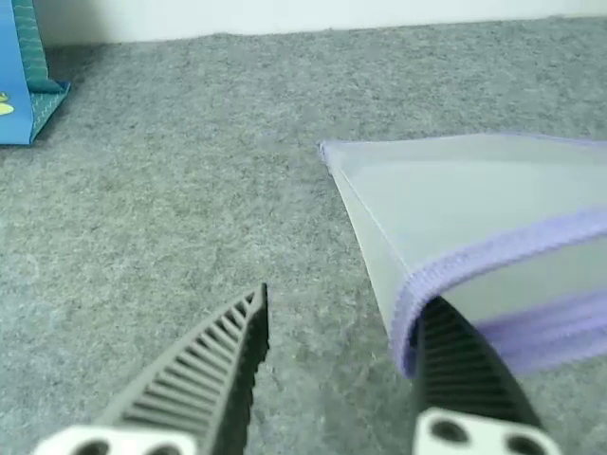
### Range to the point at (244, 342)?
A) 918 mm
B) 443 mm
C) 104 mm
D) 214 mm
C

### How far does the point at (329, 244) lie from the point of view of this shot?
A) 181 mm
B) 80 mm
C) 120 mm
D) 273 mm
D

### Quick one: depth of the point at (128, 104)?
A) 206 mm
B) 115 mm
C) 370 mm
C

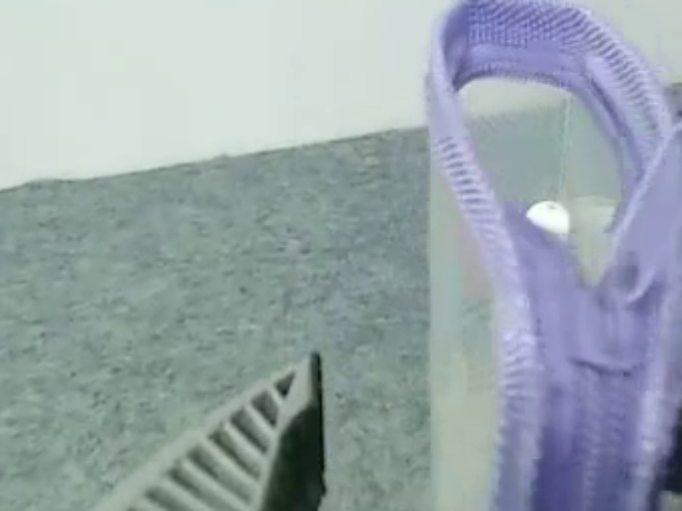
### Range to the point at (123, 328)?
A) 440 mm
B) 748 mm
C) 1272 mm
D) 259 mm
A

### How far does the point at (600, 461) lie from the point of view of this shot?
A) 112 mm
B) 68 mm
A

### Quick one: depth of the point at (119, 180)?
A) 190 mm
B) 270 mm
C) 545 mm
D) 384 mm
C

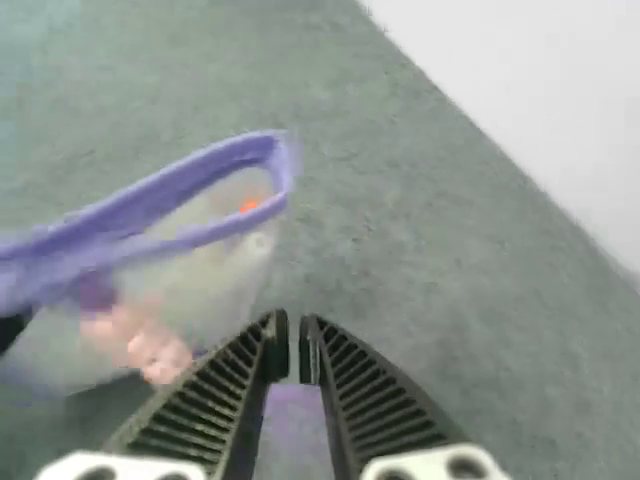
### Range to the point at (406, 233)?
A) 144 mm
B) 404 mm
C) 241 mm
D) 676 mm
B

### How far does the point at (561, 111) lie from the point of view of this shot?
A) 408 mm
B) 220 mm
A

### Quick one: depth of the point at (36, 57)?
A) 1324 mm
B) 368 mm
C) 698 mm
B

